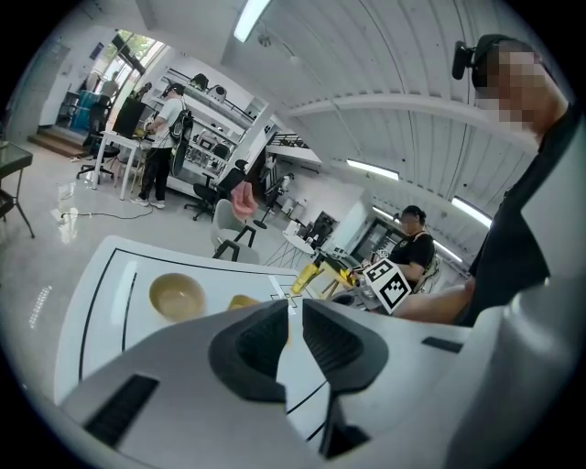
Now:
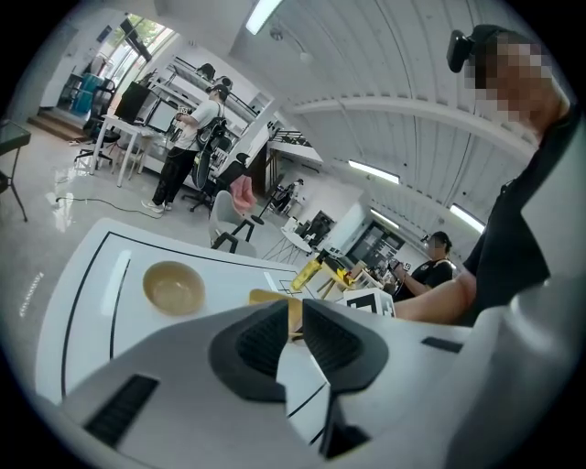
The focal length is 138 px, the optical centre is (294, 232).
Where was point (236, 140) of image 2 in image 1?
[234, 147]
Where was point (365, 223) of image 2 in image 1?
[368, 221]
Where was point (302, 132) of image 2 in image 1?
[299, 134]
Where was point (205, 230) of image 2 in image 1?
[208, 238]
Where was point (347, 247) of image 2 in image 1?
[351, 246]
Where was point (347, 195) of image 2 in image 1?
[348, 194]
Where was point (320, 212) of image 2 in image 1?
[322, 212]
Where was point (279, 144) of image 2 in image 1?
[278, 147]
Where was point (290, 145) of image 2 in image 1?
[288, 148]
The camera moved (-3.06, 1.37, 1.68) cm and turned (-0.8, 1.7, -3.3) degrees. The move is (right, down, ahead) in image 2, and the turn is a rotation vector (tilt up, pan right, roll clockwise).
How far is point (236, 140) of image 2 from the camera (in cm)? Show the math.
Match in image 1: (234, 147)
Lens distortion: too large to triangulate
Depth ≈ 258.8 cm
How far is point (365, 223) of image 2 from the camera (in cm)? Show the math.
Match in image 1: (368, 221)
Lens distortion: too large to triangulate
Depth ≈ 485.5 cm
